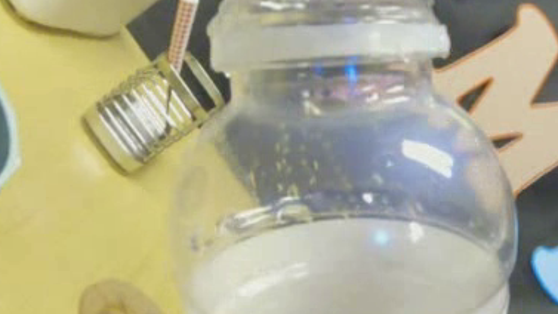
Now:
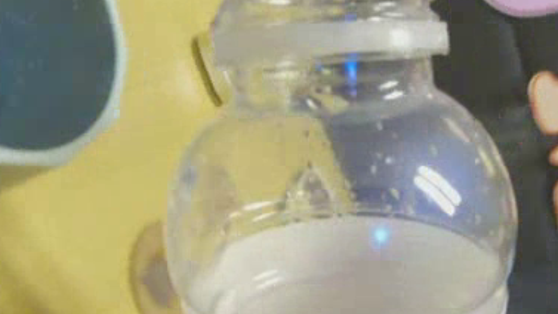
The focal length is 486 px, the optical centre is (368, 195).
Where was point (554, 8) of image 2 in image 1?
hidden
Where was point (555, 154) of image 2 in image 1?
hidden
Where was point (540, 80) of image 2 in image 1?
hidden
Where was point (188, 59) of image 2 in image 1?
[82, 137]
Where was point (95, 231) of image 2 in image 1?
[42, 298]
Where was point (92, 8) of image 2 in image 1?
out of view
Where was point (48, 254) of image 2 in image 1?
out of view
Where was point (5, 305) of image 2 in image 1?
out of view
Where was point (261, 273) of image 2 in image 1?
moved
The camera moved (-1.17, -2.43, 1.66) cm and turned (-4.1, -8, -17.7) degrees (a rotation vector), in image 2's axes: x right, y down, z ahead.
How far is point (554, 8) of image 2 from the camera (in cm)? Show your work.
Match in image 1: hidden, so can't triangulate
Depth ≈ 71.4 cm
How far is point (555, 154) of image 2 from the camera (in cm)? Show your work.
Match in image 1: hidden, so can't triangulate
Depth ≈ 78.3 cm
